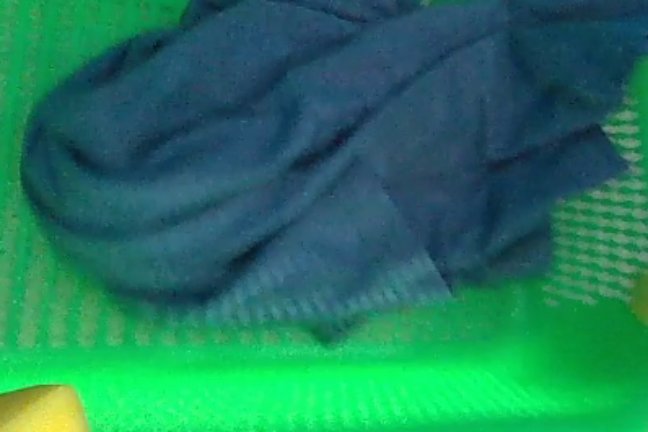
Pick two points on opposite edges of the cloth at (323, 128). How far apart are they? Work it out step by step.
True size ≈ 27.6 cm
Endpoints: (40, 101), (620, 158)
Size in the image = √((620 - 40)² + (158 - 101)²) = 583 px
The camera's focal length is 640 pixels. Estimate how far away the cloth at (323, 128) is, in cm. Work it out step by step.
Depth = focal length × true size / size in the image = 640 × 27.6 / 583 = 30.3 cm
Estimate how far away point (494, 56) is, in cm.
33.8
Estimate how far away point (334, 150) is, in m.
0.284
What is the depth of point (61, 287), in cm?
26.6
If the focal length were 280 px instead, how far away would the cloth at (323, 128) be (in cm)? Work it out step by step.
Depth = focal length × true size / size in the image = 280 × 27.6 / 583 = 13.3 cm
